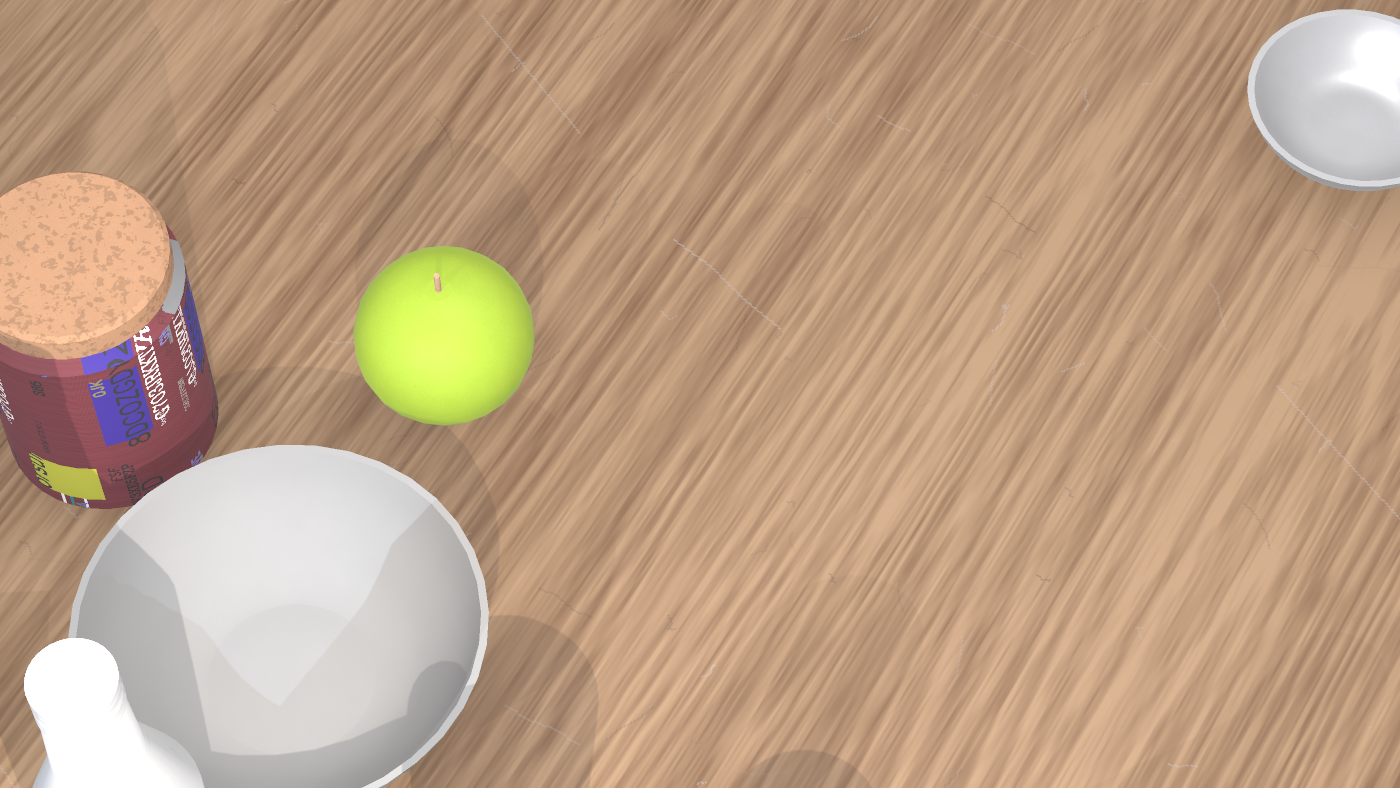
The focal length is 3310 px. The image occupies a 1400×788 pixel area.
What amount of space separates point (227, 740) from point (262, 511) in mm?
94

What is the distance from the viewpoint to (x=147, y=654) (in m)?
1.299

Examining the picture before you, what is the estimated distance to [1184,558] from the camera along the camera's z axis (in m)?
1.337

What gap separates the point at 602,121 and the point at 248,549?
10.34 inches

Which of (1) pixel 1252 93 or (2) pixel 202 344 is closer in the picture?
(2) pixel 202 344

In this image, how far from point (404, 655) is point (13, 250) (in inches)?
8.63

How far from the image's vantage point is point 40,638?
51.97 inches

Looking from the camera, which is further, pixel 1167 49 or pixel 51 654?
pixel 1167 49

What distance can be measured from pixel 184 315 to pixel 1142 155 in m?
0.430

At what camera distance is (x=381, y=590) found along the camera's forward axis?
4.329ft

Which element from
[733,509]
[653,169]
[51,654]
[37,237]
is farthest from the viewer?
[653,169]

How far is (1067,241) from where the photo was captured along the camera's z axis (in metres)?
1.419

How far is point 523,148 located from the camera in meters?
1.446

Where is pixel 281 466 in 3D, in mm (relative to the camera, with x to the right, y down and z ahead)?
(-166, 29, 1312)

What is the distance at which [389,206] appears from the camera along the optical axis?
56.30 inches

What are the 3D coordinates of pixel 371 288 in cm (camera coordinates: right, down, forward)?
(-13.3, -4.3, 134.1)

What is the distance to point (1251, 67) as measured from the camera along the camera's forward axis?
1434 millimetres
